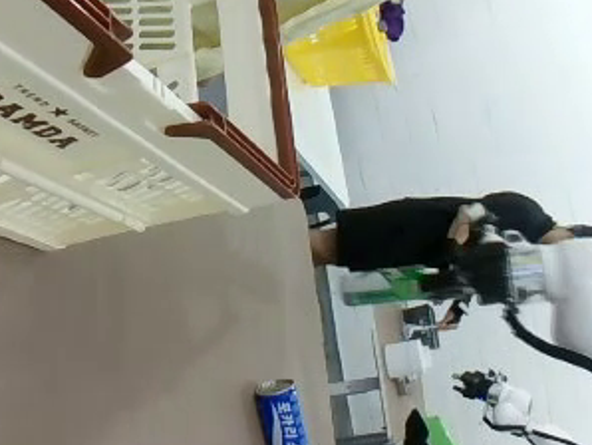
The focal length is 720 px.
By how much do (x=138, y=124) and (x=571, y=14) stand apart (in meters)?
4.90

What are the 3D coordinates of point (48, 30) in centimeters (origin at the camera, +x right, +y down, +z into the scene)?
(-9.2, -7.3, 25.4)

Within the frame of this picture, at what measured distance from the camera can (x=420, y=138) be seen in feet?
15.84

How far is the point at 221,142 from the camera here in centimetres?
37.8

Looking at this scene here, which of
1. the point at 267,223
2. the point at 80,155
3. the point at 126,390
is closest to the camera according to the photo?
the point at 80,155

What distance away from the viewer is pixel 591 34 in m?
4.53

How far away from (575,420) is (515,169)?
1.65m

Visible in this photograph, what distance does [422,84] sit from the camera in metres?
4.89

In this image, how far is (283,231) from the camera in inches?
45.70

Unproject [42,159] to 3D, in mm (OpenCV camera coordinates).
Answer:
(-135, -35, 370)

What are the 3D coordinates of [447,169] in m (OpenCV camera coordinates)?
(1.017, -0.355, 4.730)

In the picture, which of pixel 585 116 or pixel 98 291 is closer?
pixel 98 291

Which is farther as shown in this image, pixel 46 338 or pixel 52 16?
pixel 46 338

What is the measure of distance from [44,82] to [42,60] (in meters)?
0.02

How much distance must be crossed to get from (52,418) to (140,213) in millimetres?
170

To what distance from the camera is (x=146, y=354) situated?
0.65 m

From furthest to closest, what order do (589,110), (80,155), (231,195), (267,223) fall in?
(589,110) → (267,223) → (231,195) → (80,155)

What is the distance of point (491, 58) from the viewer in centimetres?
474.9

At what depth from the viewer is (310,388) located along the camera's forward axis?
113.1 cm

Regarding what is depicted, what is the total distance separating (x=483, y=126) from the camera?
4705mm

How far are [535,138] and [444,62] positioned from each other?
0.82 m

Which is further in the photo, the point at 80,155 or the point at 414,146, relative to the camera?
the point at 414,146

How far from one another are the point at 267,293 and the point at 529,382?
3.73 metres
